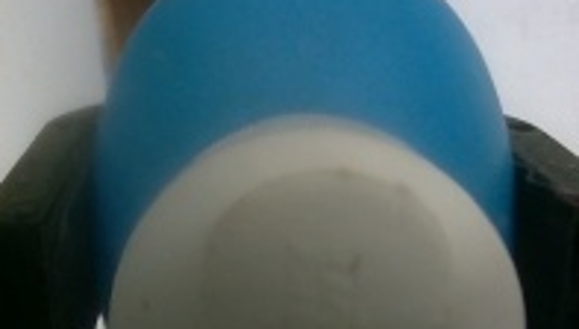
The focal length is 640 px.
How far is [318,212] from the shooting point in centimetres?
5.8

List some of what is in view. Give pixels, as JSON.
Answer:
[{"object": "bottle", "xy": [307, 95]}]

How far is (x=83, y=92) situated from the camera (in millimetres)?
429

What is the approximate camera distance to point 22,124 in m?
0.44

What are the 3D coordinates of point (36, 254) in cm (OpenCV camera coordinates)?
(-2.8, 1.0, 6.8)

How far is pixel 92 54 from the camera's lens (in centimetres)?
42.4

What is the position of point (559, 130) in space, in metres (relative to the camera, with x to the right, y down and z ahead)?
(0.174, -0.023, 0.434)

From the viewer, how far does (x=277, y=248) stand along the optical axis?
5.8cm

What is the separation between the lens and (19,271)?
2.69 inches

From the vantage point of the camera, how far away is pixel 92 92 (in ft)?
1.41

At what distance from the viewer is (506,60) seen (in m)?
0.43
